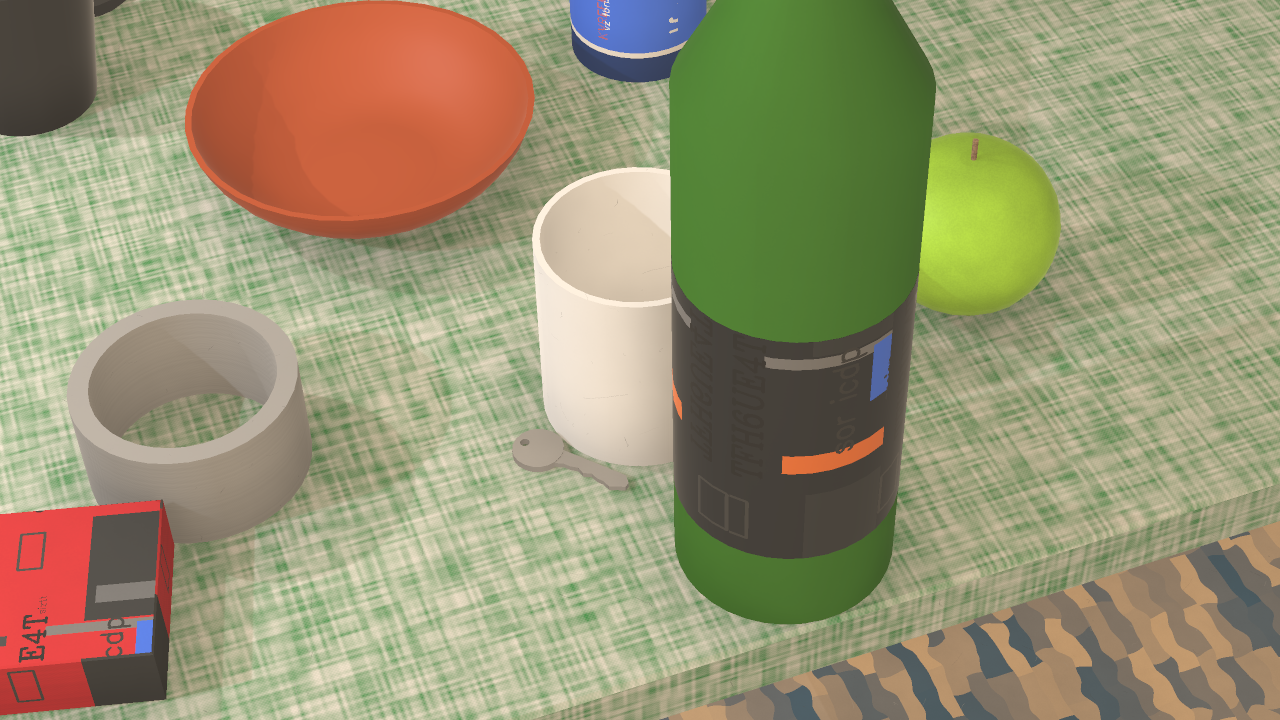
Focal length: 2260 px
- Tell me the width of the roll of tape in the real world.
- ~9.0 cm.
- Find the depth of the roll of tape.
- ~95.9 cm.
